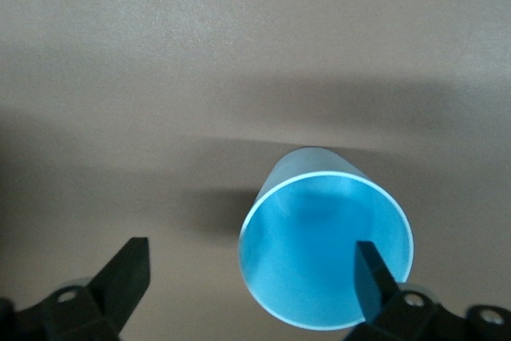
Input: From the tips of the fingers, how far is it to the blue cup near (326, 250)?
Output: 0.065m
